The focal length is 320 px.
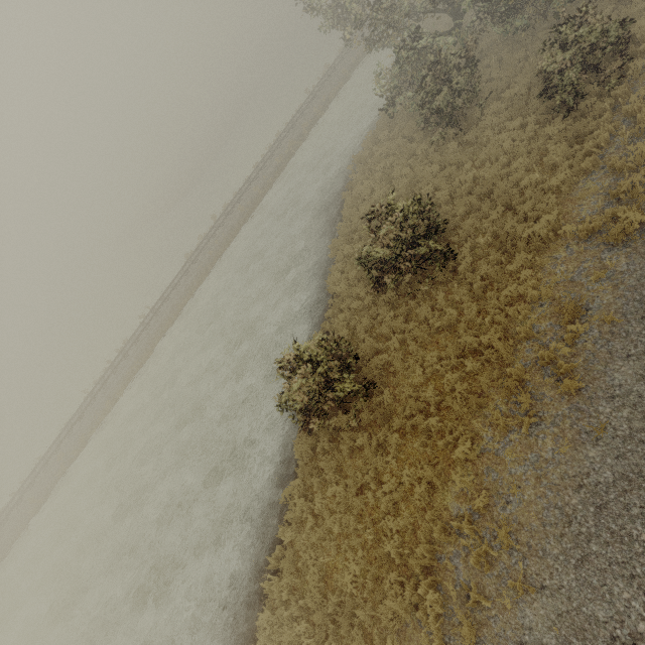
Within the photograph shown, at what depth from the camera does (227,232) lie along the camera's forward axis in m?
28.6

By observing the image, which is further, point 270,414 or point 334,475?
point 270,414

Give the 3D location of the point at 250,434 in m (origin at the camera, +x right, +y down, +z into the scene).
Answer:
(-3.08, 4.80, 13.79)

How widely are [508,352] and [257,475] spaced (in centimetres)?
970

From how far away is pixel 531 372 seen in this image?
8008 mm

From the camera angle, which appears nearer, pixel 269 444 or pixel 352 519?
pixel 352 519

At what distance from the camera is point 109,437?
75.7 feet

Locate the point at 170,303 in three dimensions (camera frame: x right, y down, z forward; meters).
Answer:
(-12.96, -1.59, 27.55)

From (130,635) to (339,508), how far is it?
10.6 metres

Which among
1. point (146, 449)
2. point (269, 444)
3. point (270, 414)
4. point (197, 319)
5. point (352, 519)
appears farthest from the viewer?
point (197, 319)

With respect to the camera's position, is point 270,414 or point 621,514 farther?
point 270,414

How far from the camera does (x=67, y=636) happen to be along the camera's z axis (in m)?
14.5

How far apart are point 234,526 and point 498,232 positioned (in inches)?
547

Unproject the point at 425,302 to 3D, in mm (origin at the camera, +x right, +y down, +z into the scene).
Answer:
(3656, -696, 11414)

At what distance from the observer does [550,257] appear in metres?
9.34

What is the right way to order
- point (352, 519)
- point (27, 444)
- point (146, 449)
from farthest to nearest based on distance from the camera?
1. point (27, 444)
2. point (146, 449)
3. point (352, 519)

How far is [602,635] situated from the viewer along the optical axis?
530 cm

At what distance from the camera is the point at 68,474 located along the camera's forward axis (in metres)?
23.8

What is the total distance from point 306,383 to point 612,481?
6.75 m
